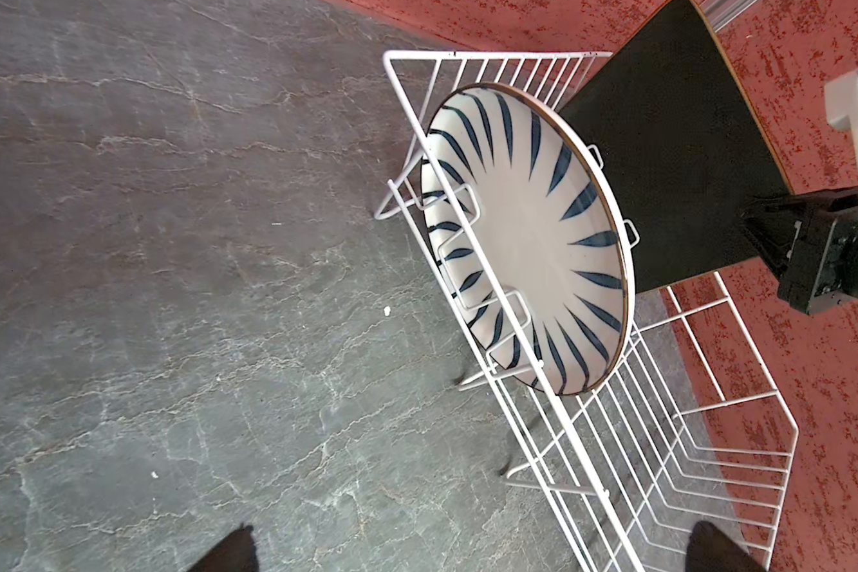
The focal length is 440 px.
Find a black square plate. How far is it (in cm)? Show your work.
Position in the image: (674, 145)
Opposite edges: (626, 42), (725, 267)
Apparent size = sqrt((725 - 626)^2 + (267 - 42)^2) = 246 px
Physical size ≈ 19.7 cm
Distance = focal length * physical size / apparent size = 440 * 19.7 / 246 = 35.2 cm
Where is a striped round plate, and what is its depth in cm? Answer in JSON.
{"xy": [533, 239], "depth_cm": 27.6}
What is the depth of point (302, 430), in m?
0.28
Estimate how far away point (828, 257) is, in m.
0.27
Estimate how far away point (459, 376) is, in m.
0.37
